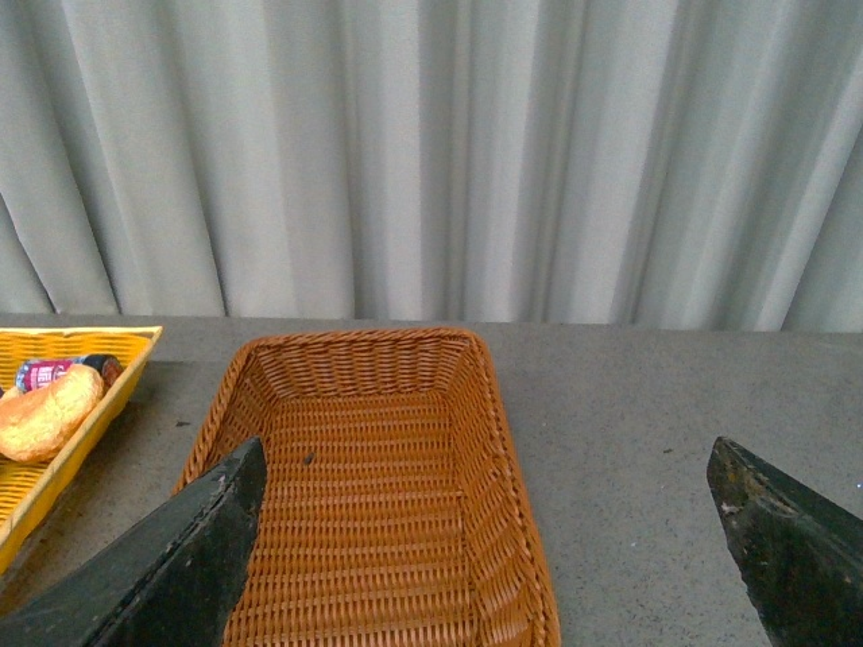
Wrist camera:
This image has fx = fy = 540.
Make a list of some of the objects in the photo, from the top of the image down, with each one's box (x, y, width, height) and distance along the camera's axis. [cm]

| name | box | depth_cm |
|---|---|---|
| gray curtain | [0, 0, 863, 330] | 62.2 |
| yellow plastic basket | [0, 326, 162, 247] | 37.9 |
| brown wicker basket | [177, 329, 384, 317] | 42.0 |
| bread roll | [0, 365, 104, 97] | 44.9 |

